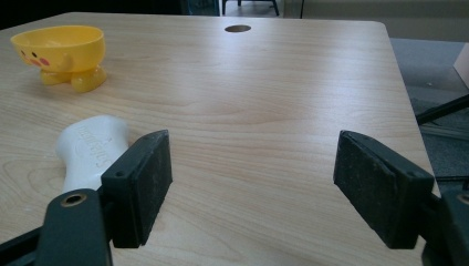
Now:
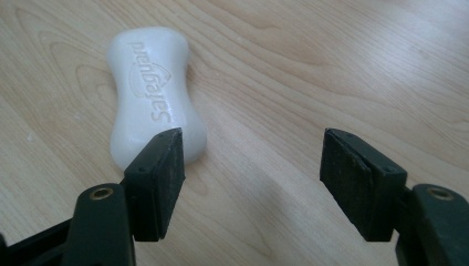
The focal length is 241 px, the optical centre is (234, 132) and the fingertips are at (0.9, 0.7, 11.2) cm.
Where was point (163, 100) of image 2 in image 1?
[106, 153]
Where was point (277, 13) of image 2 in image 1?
[195, 94]
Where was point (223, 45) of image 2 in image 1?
[158, 122]
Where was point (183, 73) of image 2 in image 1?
[123, 138]
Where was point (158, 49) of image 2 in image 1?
[99, 126]
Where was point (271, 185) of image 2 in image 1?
[239, 206]
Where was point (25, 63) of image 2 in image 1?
out of view
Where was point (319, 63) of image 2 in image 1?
[236, 111]
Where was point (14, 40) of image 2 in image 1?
out of view
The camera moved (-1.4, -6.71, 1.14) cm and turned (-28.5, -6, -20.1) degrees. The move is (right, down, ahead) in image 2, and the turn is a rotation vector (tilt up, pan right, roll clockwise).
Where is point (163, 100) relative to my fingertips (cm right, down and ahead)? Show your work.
Same point in image 1: (106, 153)
Lens distortion: small
Corrected for the turn = (106, 153) rotated by (28.5, 6, 20.1) degrees = (145, -15)
Shift in y = -15 − 100 = -115 px
Pixels from centre = -15 − 132 = -147 px
Depth = (focal length × move down − pixels from centre × move ahead) ÷ shift = (241 × (-6.71) − (-147) × 1.14) ÷ (-115) = (-1617.11 − (-167.58)) ÷ (-115) = -1449.53 ÷ (-115) = 12.6 cm
Right of the camera = (x − centre x) × depth ÷ focal length = (163 − 234) × 12.6 ÷ 241 = -3.7 cm
Down from the camera = (y − centre y) × depth ÷ focal length = (100 − 132) × 12.6 ÷ 241 = -1.7 cm
Offset = (right, down, depth) − fingertips = (-3.7, -1.7, 12.6) − (0.9, 0.7, 11.2) = (-4.6, -2.4, 1.4) cm
Between the fingers? no
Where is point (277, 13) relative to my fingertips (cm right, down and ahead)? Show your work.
Same point in image 1: (195, 94)
Lens distortion: small
Corrected for the turn = (195, 94) rotated by (28.5, 6, 20.1) degrees = (258, -59)
Shift in y = -59 − 13 = -72 px
Pixels from centre = -59 − 132 = -191 px
Depth = (focal length × move down − pixels from centre × move ahead) ÷ shift = (241 × (-6.71) − (-191) × 1.14) ÷ (-72) = (-1617.11 − (-217.74)) ÷ (-72) = -1399.37 ÷ (-72) = 19.4 cm
Right of the camera = (x − centre x) × depth ÷ focal length = (277 − 234) × 19.4 ÷ 241 = 3.5 cm
Down from the camera = (y − centre y) × depth ÷ focal length = (13 − 132) × 19.4 ÷ 241 = -9.6 cm
Offset = (right, down, depth) − fingertips = (3.5, -9.6, 19.4) − (0.9, 0.7, 11.2) = (2.6, -10.3, 8.2) cm
Between the fingers? no
